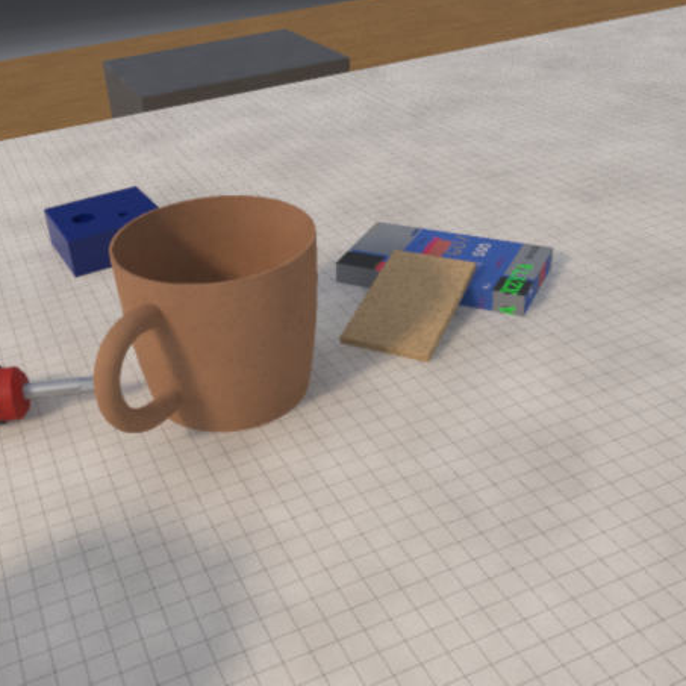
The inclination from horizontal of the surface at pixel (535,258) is 1°.
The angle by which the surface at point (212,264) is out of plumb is 5°.
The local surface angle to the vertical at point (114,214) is 89°.
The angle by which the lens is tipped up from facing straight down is 57°.
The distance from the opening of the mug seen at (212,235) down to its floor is 71 mm.
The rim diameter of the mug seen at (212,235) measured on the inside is 83 mm.
